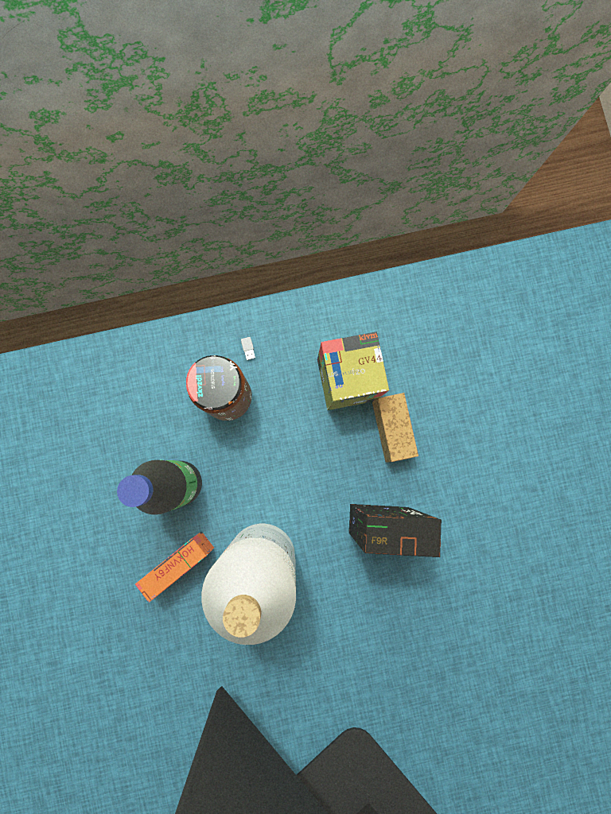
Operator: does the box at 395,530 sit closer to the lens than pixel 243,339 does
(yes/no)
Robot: Yes
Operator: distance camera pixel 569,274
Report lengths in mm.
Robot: 831
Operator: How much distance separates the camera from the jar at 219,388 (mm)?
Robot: 663
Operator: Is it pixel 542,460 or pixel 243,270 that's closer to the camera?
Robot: pixel 542,460
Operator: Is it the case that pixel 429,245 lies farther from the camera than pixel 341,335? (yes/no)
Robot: Yes
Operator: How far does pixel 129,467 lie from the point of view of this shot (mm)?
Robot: 794
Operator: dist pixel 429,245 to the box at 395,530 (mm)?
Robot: 1104
